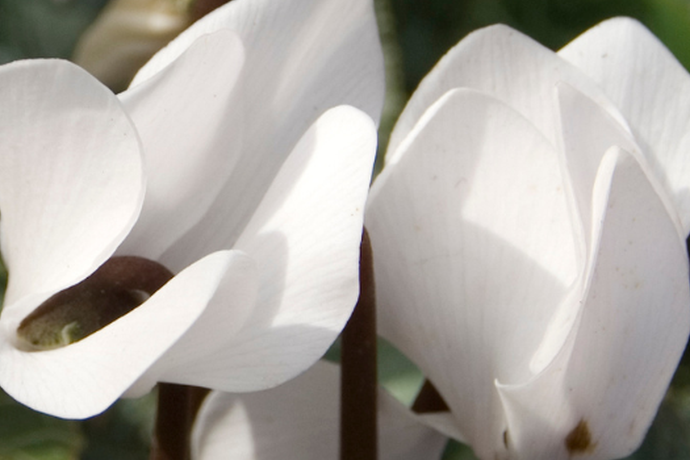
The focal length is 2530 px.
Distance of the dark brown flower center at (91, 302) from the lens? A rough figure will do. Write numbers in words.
Twenty-four centimetres.
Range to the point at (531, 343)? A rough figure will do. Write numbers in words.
Twenty-five centimetres.
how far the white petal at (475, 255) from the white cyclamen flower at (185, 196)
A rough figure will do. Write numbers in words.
Three centimetres.
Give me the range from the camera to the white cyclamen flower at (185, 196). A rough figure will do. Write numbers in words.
Twenty-five centimetres.
